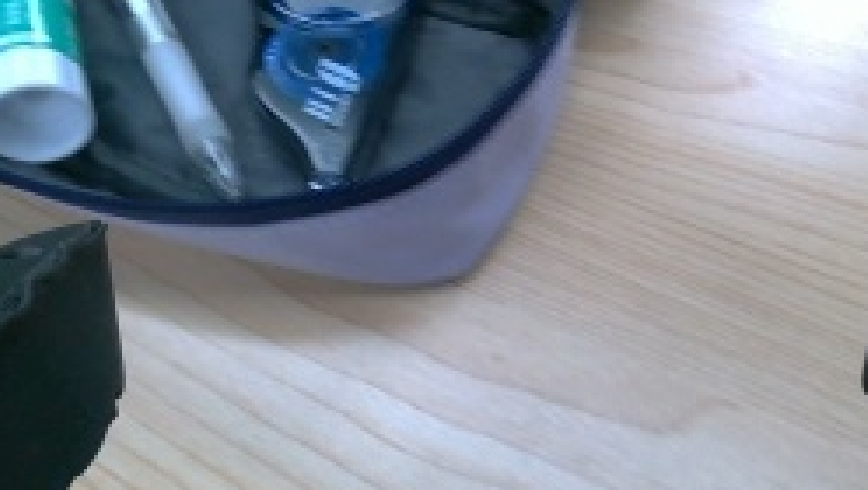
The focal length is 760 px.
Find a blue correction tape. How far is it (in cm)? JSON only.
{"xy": [334, 43], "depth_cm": 19.6}
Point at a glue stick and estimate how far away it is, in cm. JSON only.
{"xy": [26, 19], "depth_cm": 18.7}
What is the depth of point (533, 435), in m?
0.162
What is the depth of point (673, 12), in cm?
23.0
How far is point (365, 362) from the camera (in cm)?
17.3
